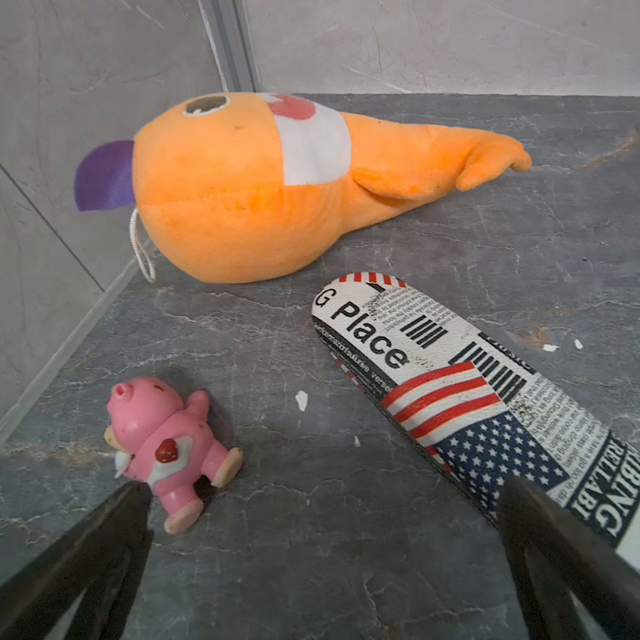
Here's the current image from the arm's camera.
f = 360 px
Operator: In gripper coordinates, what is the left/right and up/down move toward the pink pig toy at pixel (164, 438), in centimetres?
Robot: Left 6.5 centimetres, down 2.3 centimetres.
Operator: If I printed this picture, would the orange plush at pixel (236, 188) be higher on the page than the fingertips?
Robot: Yes.
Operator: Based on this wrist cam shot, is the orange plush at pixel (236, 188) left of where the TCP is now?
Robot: Yes.
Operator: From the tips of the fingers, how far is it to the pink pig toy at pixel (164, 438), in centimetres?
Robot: 8.3 centimetres.
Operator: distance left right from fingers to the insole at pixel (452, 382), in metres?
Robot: Right 0.051 metres.
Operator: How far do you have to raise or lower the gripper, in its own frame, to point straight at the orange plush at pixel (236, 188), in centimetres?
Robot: Up 6.0 centimetres.
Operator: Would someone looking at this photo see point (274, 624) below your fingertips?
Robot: Yes.
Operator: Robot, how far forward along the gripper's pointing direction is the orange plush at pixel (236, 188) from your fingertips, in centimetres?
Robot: 10.4 centimetres.
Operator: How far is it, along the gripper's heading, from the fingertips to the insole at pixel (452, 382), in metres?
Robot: 0.052 metres.
